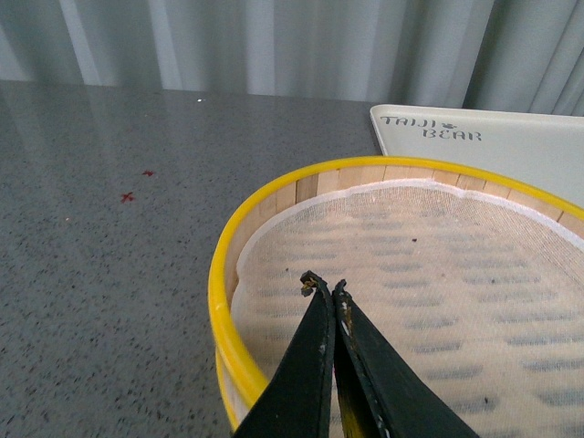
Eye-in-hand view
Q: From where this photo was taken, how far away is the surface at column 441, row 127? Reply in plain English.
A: That's 51.7 centimeters.
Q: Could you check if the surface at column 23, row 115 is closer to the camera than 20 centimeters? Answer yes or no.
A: No.
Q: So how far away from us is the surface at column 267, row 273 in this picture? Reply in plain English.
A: 20.7 centimeters from the camera.
